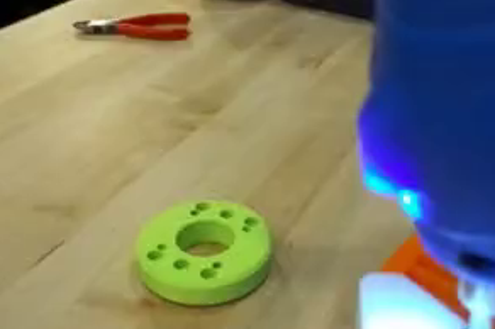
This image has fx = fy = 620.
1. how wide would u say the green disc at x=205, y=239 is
Best guess: 3 inches.
